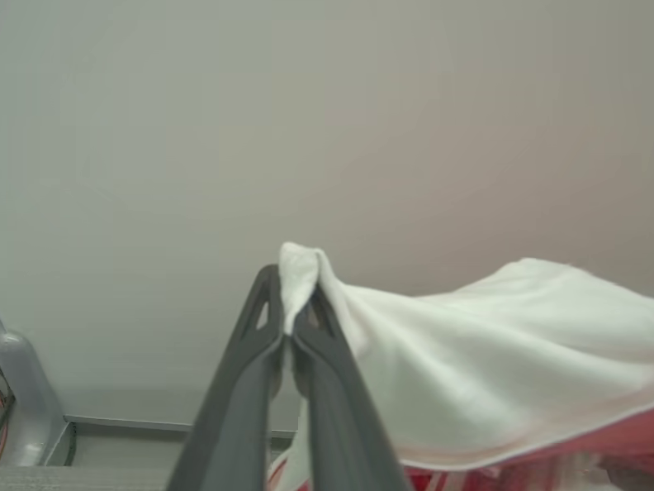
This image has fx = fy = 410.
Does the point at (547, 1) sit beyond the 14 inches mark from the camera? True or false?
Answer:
False.
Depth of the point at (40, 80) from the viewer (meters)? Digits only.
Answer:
0.243
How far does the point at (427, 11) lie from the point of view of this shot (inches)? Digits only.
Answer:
9.4
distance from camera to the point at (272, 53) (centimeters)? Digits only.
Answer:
24.6
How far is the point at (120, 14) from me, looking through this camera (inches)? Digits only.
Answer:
8.9
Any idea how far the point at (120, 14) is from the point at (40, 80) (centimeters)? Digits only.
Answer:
7.5
